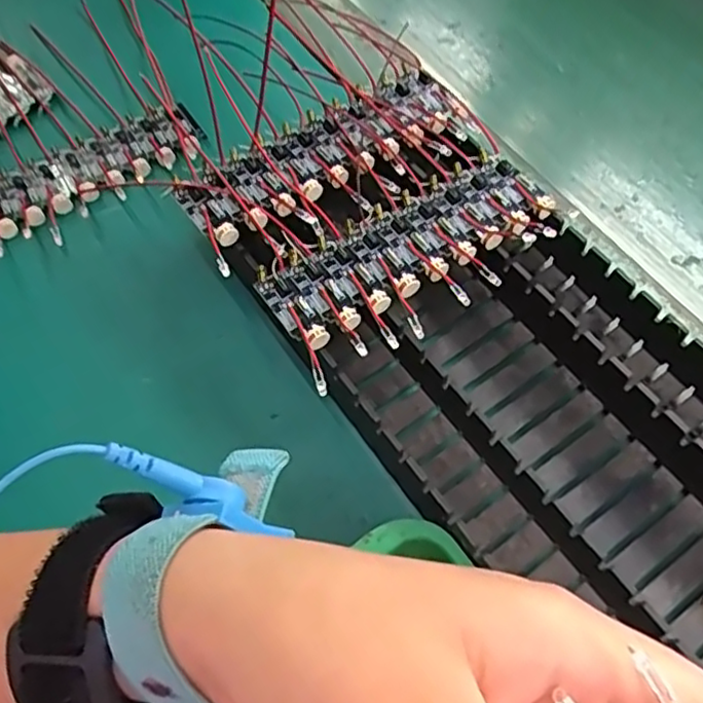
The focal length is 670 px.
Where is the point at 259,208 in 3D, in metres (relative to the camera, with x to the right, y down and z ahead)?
(-0.043, -0.067, 0.310)

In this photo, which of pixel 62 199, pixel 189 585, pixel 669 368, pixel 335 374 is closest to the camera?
pixel 189 585

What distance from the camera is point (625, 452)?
0.289 metres

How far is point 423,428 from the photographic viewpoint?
297 millimetres

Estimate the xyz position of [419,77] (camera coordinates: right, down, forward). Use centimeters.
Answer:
(3.6, -14.5, 35.3)

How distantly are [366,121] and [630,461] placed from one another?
20.5cm

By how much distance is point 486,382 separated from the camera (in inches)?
12.05

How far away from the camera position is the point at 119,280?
349 mm

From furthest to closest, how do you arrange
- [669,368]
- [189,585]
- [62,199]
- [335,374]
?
[62,199]
[669,368]
[335,374]
[189,585]

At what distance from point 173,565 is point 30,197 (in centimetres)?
29.7

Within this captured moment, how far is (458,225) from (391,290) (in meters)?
0.048

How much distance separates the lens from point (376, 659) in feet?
0.418

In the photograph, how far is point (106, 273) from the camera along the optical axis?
35.3cm

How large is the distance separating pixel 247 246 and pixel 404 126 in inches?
4.08

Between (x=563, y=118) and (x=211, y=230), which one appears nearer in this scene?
(x=211, y=230)

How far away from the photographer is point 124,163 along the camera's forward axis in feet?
1.247

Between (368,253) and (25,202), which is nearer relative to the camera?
(368,253)

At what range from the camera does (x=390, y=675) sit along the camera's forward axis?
0.125 metres

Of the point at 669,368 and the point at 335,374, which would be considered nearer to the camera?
the point at 335,374

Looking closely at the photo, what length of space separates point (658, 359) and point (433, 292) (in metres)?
0.109

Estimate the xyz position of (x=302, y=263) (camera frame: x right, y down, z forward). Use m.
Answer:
(-0.022, -0.039, 0.297)

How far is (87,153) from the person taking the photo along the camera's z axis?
0.382 m

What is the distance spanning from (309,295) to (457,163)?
0.101 m
